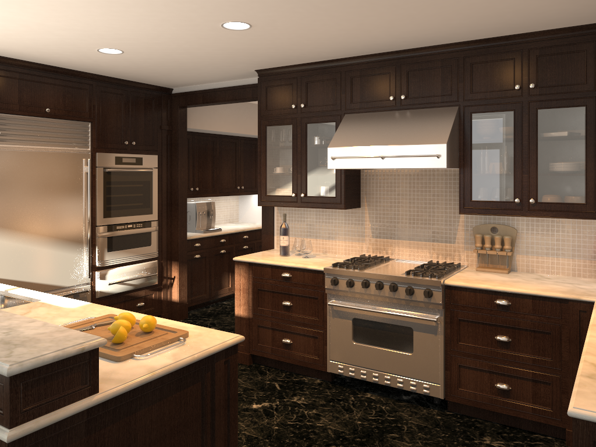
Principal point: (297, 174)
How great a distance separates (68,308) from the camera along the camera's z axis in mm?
2751

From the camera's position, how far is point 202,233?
6.27m

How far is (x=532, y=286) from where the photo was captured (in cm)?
331

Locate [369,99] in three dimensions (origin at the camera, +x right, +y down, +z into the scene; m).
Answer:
(0.57, -0.61, 4.14)

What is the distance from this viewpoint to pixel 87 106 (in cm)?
486

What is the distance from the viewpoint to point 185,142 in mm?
5792

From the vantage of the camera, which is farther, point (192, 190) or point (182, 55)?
point (192, 190)

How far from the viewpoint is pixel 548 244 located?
3701 mm

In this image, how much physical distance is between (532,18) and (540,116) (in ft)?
2.18

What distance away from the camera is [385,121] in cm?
397

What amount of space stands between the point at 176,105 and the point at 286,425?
3605 mm

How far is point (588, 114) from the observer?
3.30 meters

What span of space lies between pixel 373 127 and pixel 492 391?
200cm

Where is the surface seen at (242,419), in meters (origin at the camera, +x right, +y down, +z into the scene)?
(-0.36, 1.63, 3.41)

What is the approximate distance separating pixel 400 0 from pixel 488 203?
1608 mm

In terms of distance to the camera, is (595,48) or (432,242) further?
(432,242)

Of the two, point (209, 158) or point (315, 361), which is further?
point (209, 158)

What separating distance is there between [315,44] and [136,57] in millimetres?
1512

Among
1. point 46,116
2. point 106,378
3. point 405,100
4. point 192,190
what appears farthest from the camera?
point 192,190

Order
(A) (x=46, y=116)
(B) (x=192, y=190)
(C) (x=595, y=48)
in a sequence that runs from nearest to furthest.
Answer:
(C) (x=595, y=48) < (A) (x=46, y=116) < (B) (x=192, y=190)

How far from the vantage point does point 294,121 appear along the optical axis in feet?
14.8

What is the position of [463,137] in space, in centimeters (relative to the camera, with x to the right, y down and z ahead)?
(120, -27, 373)

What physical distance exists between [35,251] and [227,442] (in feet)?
9.75
